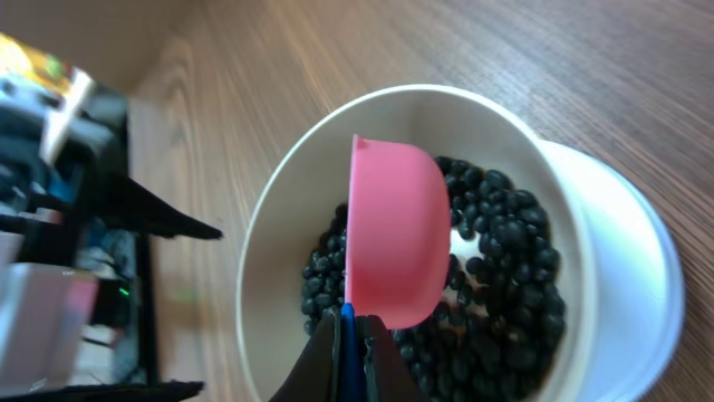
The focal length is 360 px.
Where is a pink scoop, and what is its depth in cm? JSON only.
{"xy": [397, 221], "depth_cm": 11.5}
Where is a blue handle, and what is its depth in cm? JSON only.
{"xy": [350, 370], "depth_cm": 7.7}
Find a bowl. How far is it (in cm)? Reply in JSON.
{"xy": [437, 117], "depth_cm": 17.7}
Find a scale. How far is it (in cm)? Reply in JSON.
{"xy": [640, 307], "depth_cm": 14.2}
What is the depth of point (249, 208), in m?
0.397
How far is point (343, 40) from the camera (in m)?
0.368
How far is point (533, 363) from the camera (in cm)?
14.4
